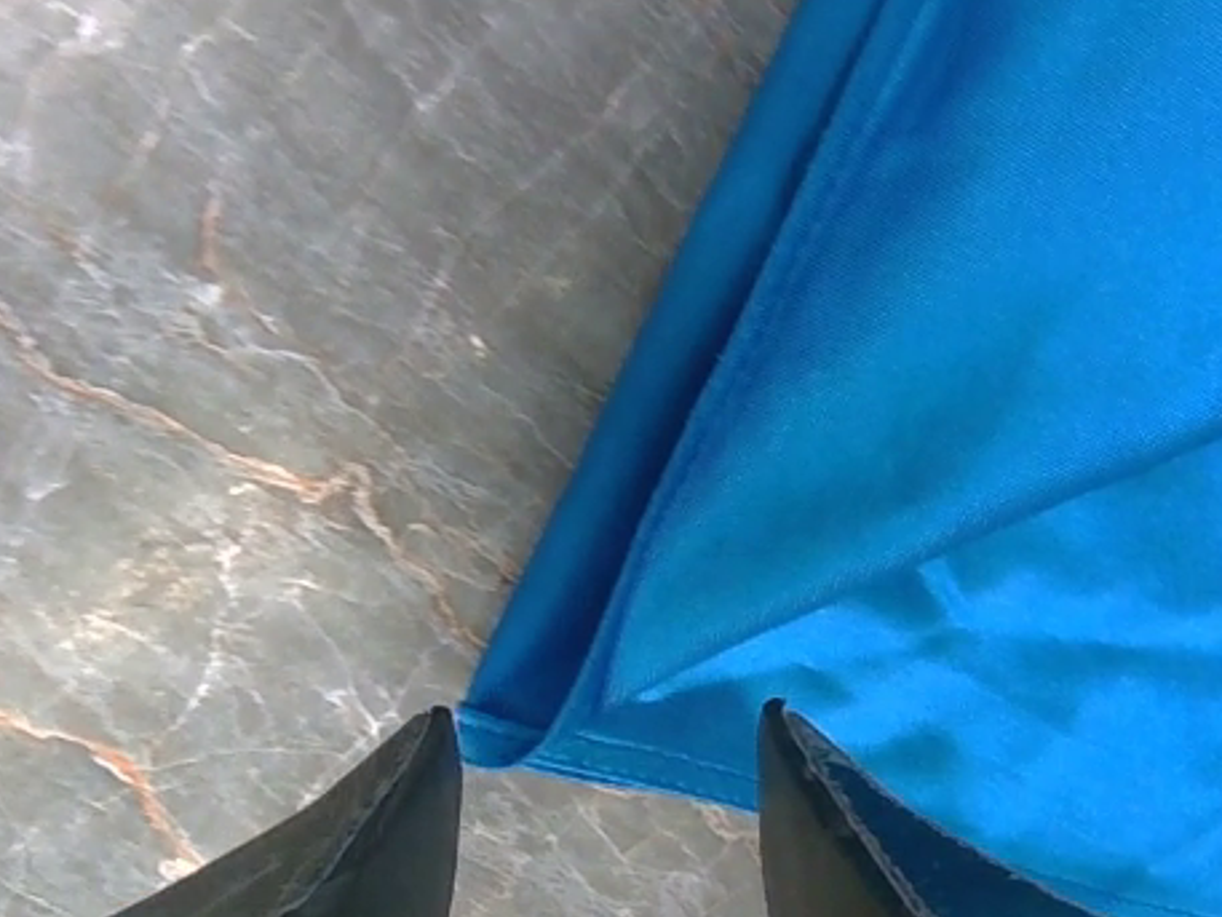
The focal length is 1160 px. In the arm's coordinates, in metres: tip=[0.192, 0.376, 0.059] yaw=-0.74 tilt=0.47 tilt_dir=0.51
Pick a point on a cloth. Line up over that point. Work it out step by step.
Cloth: pixel (1172, 461)
Spot straight below the gripper: (574, 619)
Error right in the image ≈ 0.104 m
Error up in the image ≈ 0.017 m
Image right, in the arm's axes = (cos(yaw), sin(yaw)) = (cos(-0.74), sin(-0.74)) = (0.738, -0.674)
Image up, in the arm's axes = (-sin(yaw), cos(yaw)) = (0.674, 0.738)
Move = error right × image right + error up × image up = 0.104 × (0.738, -0.674) + 0.017 × (0.674, 0.738) = (0.088, -0.058) m
Goal = tip + move = (0.192, 0.376) + (0.088, -0.058) = (0.280, 0.318) m
Length of the move = √(0.088² + (-0.058)²) = 0.105 m
Lined up before the move (within 0.02 m)? 0.105 ≥ 0.02, so no
